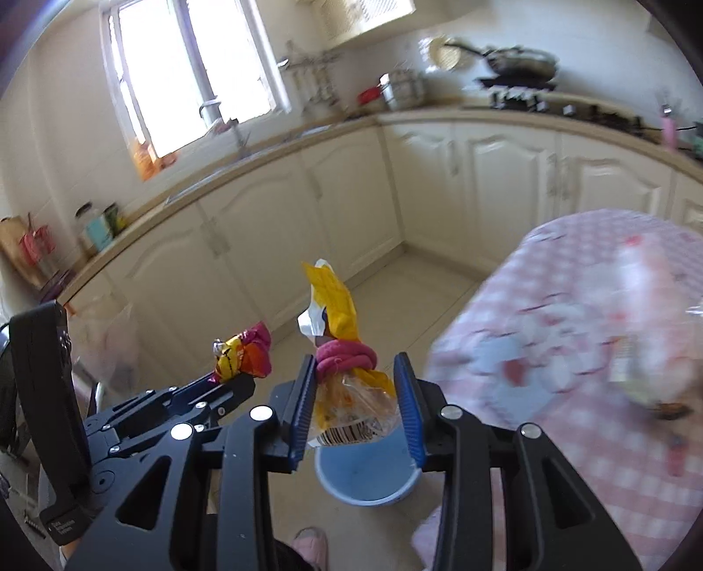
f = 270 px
Query: How much extra distance from the camera does the spot at pixel <294, 278> have compared with the spot at pixel <247, 230>? I need it in centimetres. Just the number.
Result: 21.7
Query: How far is the spot at pixel <162, 289> from where the picture was taken? I need it in centimetres. Just the number.
Result: 81.8
Query: What is the depth value of the light blue bin at <369, 483>? I need it in centimetres. Just the number.
Result: 65.6
Query: Does the gap between the lens and the spot at pixel <452, 481> exceed 2.1 cm?
Result: yes
Query: distance camera the spot at pixel <447, 225>
I need it in centimetres. Just the number.
Result: 116.9
